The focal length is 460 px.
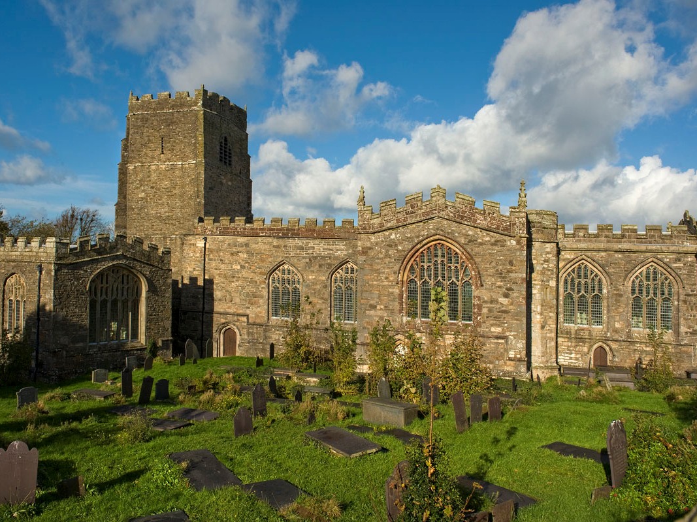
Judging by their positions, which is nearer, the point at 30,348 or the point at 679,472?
the point at 679,472

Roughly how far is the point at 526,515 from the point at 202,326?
21002mm

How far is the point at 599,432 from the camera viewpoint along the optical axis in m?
11.5

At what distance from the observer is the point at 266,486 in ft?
26.0

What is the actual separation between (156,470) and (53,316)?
12.3 metres

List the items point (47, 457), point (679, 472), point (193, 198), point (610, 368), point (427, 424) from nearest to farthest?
point (679, 472), point (47, 457), point (427, 424), point (610, 368), point (193, 198)

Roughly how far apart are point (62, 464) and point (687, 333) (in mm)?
23451

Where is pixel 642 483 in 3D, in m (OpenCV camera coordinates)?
(4.52, 3.43, 7.27)

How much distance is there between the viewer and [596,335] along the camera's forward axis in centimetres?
2153

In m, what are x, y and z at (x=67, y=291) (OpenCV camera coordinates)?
(-11.23, 1.22, 18.24)

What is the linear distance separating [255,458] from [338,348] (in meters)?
9.28

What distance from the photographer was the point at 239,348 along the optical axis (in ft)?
80.3

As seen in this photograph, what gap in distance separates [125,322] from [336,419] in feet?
42.3

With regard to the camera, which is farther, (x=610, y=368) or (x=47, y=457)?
(x=610, y=368)

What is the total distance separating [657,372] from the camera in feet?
56.6

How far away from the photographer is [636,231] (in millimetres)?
21323

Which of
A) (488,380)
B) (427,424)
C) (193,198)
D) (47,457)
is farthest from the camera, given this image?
(193,198)

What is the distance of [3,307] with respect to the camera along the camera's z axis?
1969cm

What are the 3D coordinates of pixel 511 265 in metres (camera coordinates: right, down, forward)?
(6.07, 0.16, 17.51)

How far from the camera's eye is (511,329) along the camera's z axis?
17.4 m

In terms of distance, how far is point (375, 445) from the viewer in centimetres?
991

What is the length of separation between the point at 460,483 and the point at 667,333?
57.9 ft

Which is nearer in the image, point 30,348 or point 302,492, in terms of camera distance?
point 302,492
